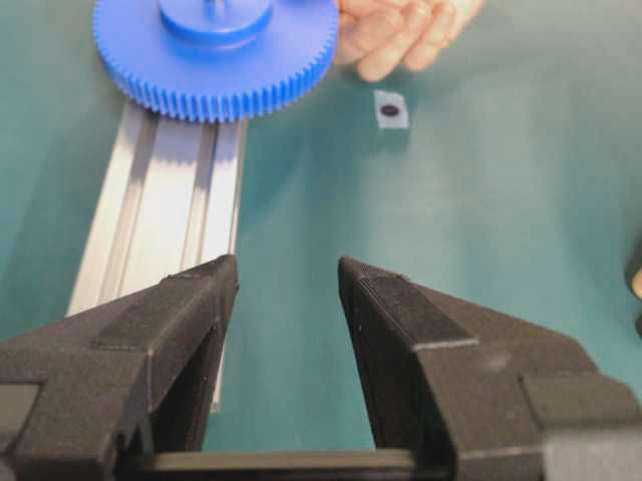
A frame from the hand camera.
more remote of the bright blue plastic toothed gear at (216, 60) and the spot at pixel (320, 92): the spot at pixel (320, 92)
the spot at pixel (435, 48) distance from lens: 36.1 cm
